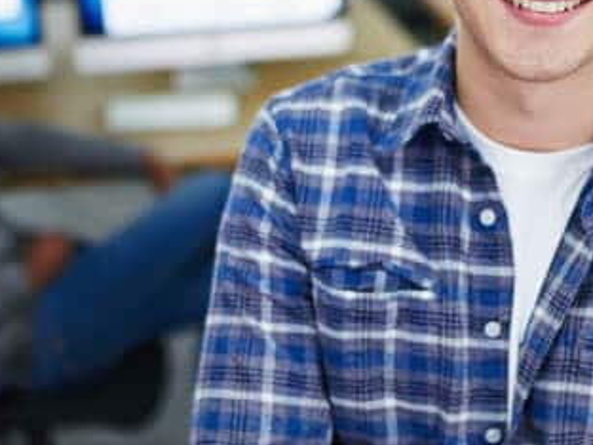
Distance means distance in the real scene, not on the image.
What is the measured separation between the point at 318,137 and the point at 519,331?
27 centimetres

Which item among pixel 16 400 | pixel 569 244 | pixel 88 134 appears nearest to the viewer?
pixel 569 244

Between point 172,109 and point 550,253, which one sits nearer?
point 550,253

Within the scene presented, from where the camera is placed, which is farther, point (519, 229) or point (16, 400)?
point (16, 400)

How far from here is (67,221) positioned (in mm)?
3922

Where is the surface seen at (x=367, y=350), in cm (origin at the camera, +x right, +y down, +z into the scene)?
(7, 12, 118)

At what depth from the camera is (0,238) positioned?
2192mm

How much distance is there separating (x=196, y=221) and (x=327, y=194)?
42.2 inches

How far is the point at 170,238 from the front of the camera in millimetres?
2223

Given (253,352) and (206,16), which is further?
(206,16)

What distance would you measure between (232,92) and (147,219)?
1.78 ft

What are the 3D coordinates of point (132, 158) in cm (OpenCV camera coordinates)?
(-32, -13, 241)

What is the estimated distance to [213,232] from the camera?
2.24 m

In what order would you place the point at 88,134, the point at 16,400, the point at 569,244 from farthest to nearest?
1. the point at 88,134
2. the point at 16,400
3. the point at 569,244

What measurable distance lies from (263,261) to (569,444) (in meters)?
0.34

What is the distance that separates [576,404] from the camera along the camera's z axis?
1160 mm

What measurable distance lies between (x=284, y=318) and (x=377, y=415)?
133 millimetres

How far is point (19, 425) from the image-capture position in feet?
7.04

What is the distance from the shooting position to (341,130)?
3.91 feet

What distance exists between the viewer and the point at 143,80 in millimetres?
2804

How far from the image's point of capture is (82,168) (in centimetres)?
242

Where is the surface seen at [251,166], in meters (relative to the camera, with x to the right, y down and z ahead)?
(-0.04, -0.05, 1.19)

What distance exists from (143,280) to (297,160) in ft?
3.41
